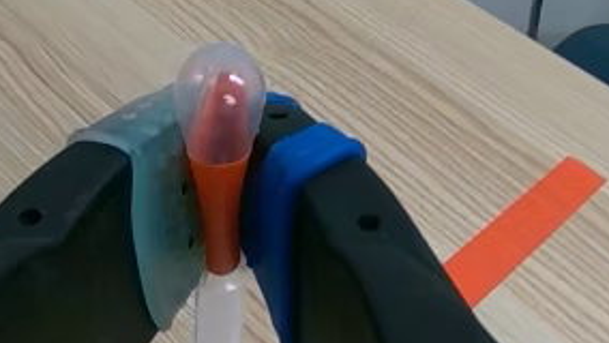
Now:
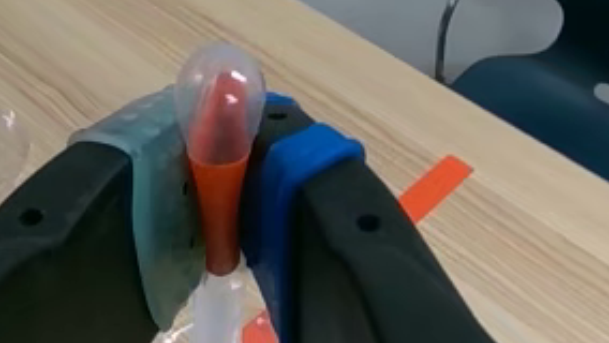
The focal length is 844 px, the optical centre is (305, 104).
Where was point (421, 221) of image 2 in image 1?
[528, 262]
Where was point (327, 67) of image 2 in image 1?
[394, 25]
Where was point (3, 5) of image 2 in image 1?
out of view
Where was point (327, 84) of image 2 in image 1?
[393, 49]
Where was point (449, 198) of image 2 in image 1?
[570, 225]
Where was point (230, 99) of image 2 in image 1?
moved
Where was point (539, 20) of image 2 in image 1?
out of view
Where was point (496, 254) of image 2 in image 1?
out of view
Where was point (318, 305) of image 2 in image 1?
on the gripper
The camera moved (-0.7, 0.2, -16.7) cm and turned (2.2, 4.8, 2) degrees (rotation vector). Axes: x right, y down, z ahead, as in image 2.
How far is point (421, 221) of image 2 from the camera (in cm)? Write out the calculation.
In image 1: (528, 262)
Lens distortion: small
With the camera's turn undone = (528, 262) rotated by (-2.2, -4.8, -2) degrees = (461, 286)
Parallax in y = 286 − 221 = 65 px
Pixels from centre = 286 − 104 = 182 px
Depth = (focal length × move down − pixels from centre × move ahead) / parallax = (844 × 0.2 − 182 × (-16.7)) / 65 = (168.8 − (-3039.4)) / 65 = 3208.2 / 65 = 49.4 cm
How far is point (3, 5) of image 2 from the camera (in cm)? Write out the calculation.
In image 1: out of view, so can't triangulate
Depth by eye ≈ 58.7 cm
